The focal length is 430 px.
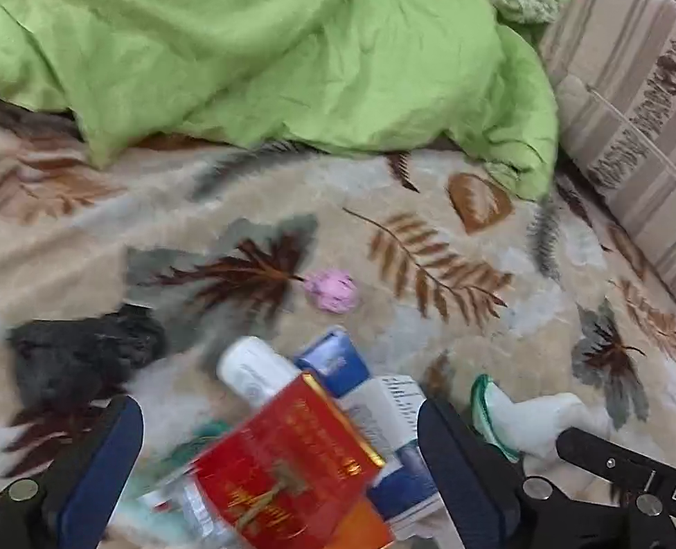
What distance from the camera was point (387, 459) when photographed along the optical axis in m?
0.190

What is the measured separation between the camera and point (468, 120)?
617 millimetres

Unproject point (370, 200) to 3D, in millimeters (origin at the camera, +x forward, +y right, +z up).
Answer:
(419, 33, 73)

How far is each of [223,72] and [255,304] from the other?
237mm

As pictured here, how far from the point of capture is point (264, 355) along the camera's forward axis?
0.206 m

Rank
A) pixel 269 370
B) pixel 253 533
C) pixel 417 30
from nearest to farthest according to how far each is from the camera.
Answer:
pixel 253 533 → pixel 269 370 → pixel 417 30

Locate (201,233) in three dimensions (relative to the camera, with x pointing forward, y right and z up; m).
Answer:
(0.296, -0.098, 0.030)

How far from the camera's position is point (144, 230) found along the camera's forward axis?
0.278 m

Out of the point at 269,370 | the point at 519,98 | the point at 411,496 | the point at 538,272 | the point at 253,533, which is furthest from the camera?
the point at 519,98

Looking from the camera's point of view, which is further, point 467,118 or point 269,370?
point 467,118

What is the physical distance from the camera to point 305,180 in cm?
40.3

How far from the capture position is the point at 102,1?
0.851 feet

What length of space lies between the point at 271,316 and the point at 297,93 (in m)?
0.290

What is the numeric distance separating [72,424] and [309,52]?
1.422 feet

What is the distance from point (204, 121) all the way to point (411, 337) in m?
0.283

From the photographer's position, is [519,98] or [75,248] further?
[519,98]

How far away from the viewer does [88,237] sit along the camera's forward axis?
254mm

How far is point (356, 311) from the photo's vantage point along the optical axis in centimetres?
29.3

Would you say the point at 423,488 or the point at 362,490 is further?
the point at 423,488

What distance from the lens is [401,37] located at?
481 mm

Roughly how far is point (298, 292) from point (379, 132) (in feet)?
0.912

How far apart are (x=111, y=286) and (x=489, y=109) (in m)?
0.605

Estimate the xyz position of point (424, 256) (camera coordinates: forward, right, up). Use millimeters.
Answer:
(372, 76, 16)
